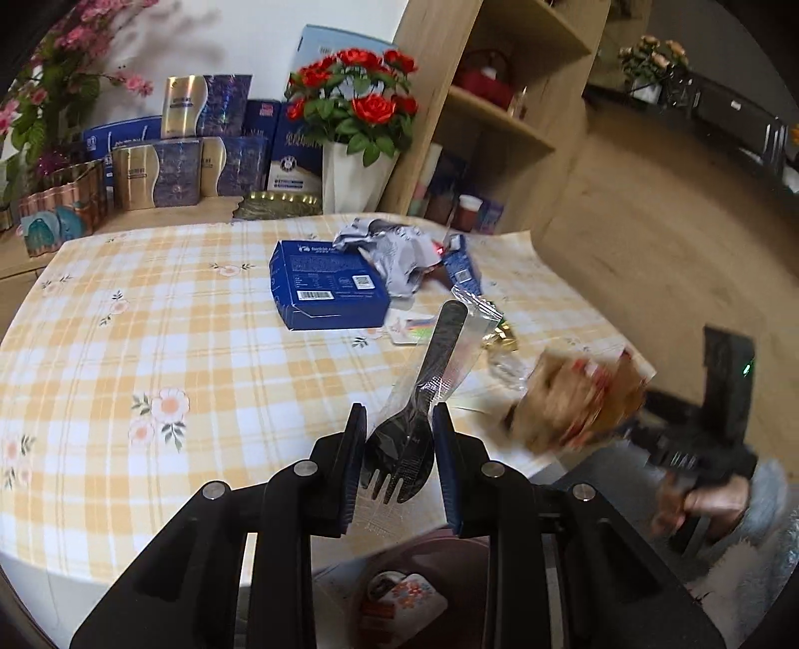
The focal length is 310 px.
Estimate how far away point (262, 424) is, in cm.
23.2
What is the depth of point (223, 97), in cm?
45.6
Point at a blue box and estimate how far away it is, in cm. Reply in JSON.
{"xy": [323, 287], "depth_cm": 33.6}
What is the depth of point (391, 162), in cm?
60.5
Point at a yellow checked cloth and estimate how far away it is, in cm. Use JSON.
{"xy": [154, 373], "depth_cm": 22.3}
